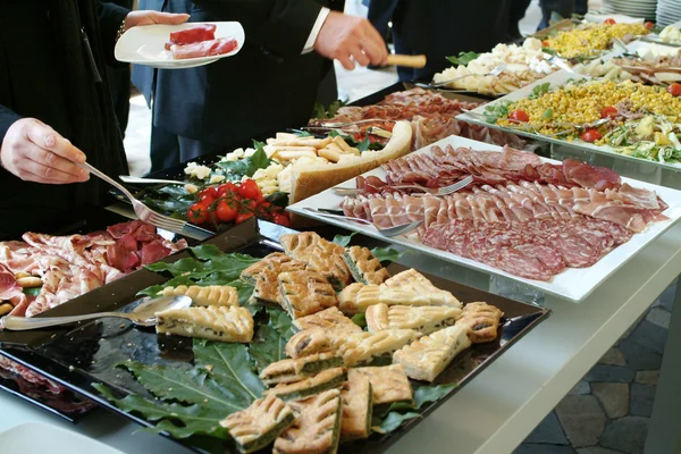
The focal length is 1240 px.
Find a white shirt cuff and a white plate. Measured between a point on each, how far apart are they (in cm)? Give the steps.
White shirt cuff: at (316, 31), depth ≈ 179.2 cm
White plate: at (157, 40), depth ≈ 169.0 cm
Offset across the image ≈ 21.6 cm
Depth offset = 179.2 - 169.0 = 10.2 cm
Total distance = √(offset across the image² + depth offset²) = √(21.6² + 10.2²) = 23.9 cm
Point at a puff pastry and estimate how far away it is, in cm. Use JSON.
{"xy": [208, 322], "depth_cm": 125.1}
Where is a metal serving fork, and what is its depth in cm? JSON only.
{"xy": [419, 187], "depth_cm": 158.7}
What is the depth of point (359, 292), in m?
1.30
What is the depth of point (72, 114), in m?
1.67
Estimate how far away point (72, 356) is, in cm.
122.8
